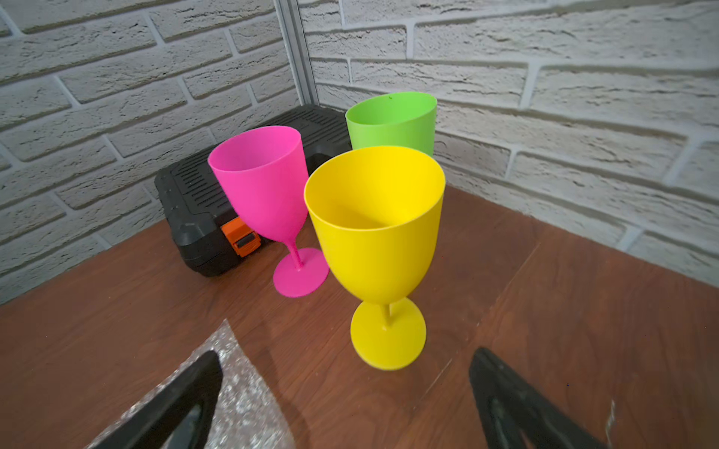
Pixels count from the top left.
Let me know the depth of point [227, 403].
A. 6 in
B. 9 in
B.
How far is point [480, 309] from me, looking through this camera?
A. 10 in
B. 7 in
A.
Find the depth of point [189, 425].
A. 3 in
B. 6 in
A.
